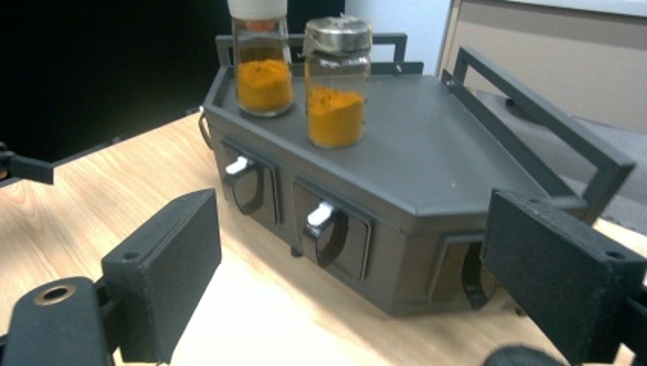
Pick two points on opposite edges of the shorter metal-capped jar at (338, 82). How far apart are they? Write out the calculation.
Actual size ≈ 5.5 cm
Edges: (305, 82), (366, 82)
Apparent size = 366 − 305 = 61 px
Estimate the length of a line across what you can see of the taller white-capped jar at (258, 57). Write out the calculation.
Actual size ≈ 5.5 cm
Edges: (235, 59), (288, 55)
Apparent size = √((288 − 235)² + (59 − 55)²) = 53 px
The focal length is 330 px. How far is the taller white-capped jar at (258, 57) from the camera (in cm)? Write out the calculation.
Depth = focal length × actual size / apparent size = 330 × 5.5 / 53 = 34.2 cm
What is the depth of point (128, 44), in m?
1.337
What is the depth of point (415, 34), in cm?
161.7
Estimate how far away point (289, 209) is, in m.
0.345
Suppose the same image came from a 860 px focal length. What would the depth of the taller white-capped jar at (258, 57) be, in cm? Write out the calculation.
Depth = focal length × actual size / apparent size = 860 × 5.5 / 53 = 89.2 cm
